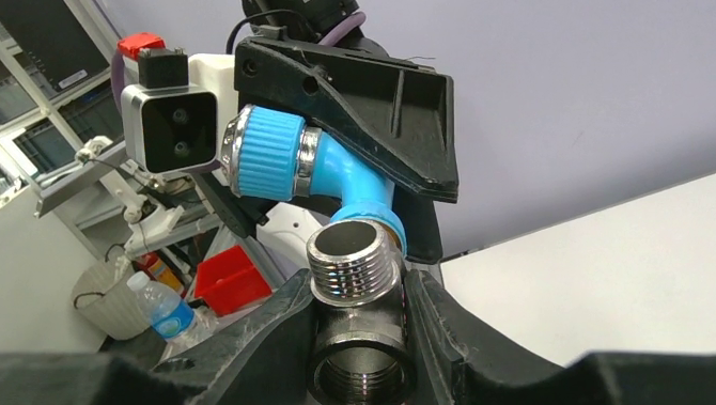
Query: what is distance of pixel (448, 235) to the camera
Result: I'd say 0.83 m.
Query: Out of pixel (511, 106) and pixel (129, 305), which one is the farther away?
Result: Pixel (129, 305) is farther.
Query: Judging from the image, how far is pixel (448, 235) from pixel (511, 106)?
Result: The distance is about 0.25 m.
